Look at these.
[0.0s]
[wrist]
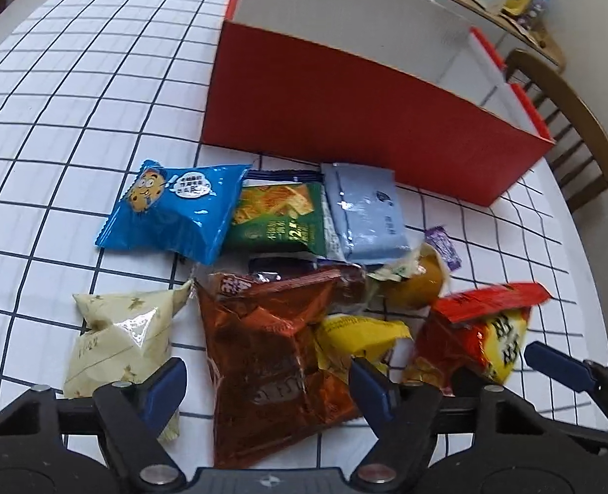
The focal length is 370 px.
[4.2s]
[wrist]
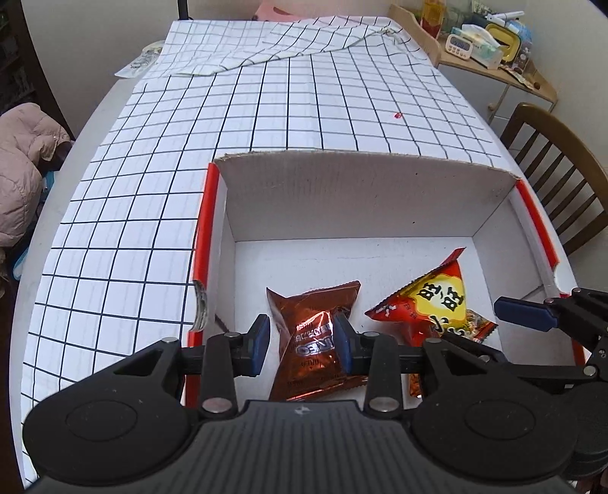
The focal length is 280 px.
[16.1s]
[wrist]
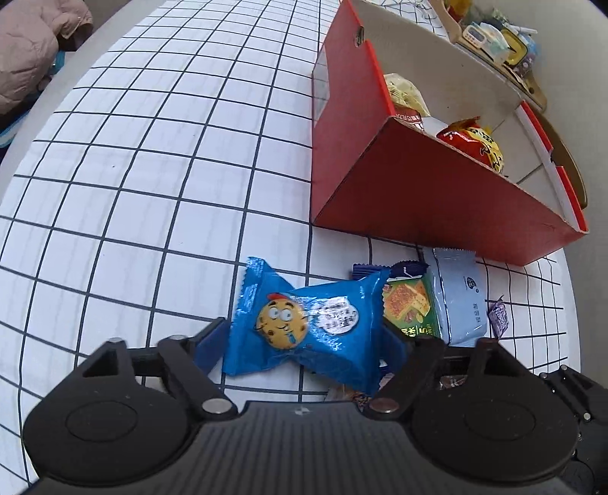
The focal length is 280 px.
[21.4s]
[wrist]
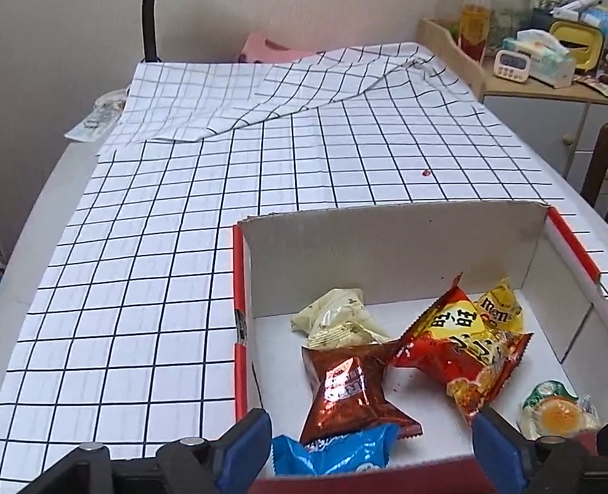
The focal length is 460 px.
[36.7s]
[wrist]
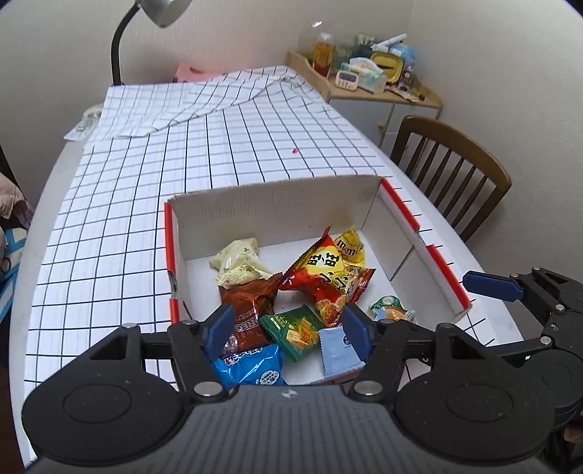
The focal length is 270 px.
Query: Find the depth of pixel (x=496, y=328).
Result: 33.2cm.
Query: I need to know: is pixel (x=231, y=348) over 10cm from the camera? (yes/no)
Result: Yes.
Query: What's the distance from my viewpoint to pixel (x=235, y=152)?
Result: 53.4cm.
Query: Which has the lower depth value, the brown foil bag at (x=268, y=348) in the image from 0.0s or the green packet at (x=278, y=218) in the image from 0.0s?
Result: The brown foil bag.
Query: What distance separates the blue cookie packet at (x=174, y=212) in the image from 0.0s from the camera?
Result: 18.6cm.
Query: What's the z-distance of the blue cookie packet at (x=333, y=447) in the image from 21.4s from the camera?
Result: 27.4cm.
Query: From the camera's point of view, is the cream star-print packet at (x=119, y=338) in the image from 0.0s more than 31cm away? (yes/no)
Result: No.
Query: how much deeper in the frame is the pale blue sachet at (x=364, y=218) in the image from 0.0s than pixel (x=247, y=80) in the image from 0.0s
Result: 4.1cm.
